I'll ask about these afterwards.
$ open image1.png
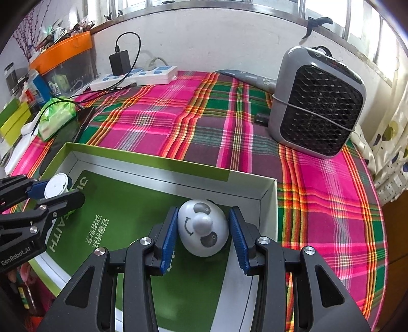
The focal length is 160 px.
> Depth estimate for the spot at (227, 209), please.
0.133 metres.
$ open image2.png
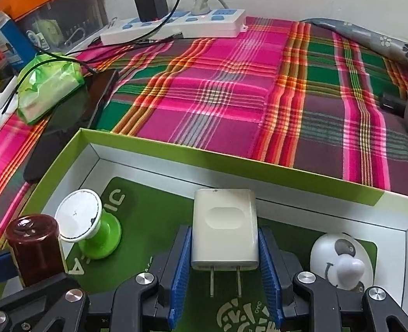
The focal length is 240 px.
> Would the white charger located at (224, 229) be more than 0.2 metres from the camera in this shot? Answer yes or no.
no
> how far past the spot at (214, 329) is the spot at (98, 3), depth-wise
About 0.354 metres.
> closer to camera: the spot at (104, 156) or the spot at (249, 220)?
The spot at (249, 220) sits closer.
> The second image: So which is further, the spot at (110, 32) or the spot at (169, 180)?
The spot at (110, 32) is farther.
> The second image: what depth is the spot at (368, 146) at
About 0.155 metres.
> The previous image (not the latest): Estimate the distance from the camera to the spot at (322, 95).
Roughly 0.114 metres from the viewpoint.
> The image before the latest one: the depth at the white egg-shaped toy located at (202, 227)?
About 0.098 metres from the camera.
